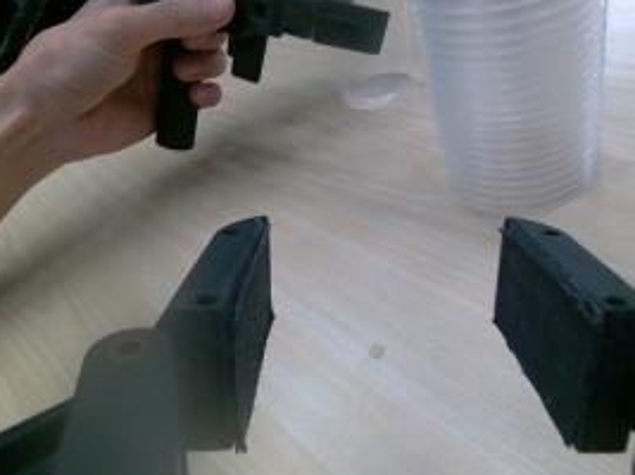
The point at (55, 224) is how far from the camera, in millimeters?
Approximately 346 mm.
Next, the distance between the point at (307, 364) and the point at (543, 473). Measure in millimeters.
Approximately 89 mm.
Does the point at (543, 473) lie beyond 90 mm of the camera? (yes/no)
Yes.
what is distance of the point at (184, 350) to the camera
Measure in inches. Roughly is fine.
Approximately 3 in.
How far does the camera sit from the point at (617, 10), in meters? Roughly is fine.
Approximately 0.33 m.
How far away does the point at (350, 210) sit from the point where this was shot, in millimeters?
Approximately 262 mm.
